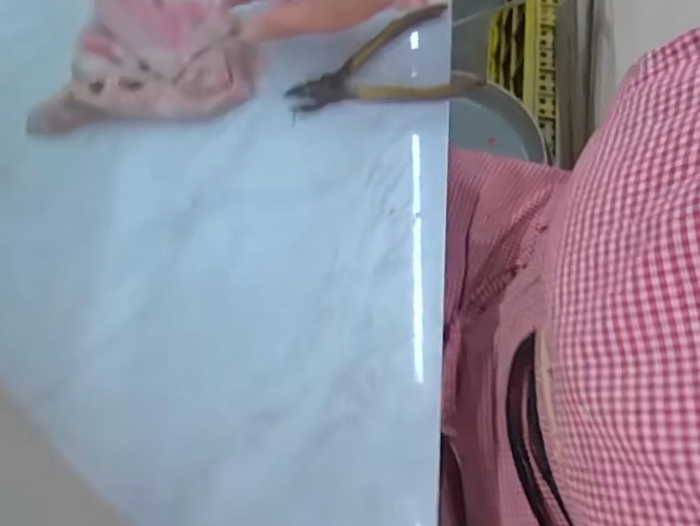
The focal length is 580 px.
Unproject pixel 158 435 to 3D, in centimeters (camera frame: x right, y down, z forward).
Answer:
(-11.8, 10.6, 36.7)

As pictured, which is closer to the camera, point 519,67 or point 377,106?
point 377,106

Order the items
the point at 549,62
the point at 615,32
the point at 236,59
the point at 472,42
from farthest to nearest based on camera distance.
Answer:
the point at 472,42
the point at 549,62
the point at 615,32
the point at 236,59

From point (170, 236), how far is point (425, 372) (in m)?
0.203

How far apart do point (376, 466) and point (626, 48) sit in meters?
0.671

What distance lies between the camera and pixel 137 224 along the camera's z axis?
416 millimetres

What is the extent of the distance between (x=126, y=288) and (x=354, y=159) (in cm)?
18.5

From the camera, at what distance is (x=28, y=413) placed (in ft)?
1.212

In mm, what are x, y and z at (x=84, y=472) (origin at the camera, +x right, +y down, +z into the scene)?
(-160, 126, 361)

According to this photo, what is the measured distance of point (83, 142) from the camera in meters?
0.436

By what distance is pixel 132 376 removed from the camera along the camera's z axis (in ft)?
1.254

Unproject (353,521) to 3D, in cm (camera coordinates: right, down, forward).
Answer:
(0.2, 15.5, 35.5)

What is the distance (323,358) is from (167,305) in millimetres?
113

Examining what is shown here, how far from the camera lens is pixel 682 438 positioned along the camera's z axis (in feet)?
0.577

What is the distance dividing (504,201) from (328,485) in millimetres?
275

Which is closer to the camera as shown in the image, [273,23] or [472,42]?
[273,23]

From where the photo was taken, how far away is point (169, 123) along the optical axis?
0.439 meters

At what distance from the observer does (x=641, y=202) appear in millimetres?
202

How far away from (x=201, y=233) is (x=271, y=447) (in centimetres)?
15.5

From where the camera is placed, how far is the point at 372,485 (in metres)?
0.363

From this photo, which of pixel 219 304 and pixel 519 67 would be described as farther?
pixel 519 67

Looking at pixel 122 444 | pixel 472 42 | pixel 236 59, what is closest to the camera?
pixel 122 444

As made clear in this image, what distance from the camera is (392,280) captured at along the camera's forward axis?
402mm
